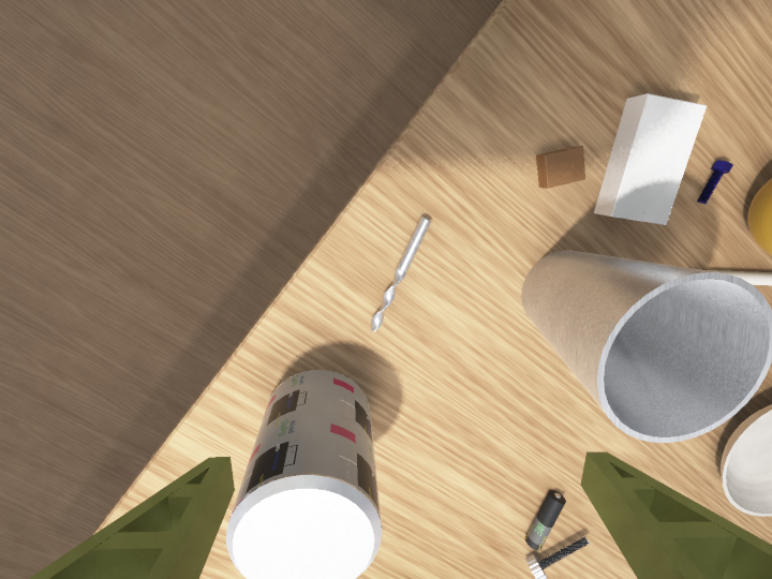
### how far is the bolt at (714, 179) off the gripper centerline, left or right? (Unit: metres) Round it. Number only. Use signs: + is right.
0.22

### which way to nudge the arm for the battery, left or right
right

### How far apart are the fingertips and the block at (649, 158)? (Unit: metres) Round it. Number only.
0.25

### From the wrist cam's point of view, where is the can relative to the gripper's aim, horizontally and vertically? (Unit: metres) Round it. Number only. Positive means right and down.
-0.04, 0.07

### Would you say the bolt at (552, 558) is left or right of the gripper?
right

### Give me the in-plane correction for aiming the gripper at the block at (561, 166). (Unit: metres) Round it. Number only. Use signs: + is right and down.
0.11, -0.06

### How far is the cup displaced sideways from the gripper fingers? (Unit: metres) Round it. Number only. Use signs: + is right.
0.16

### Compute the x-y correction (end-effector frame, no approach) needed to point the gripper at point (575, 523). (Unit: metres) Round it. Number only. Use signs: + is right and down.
0.16, 0.23

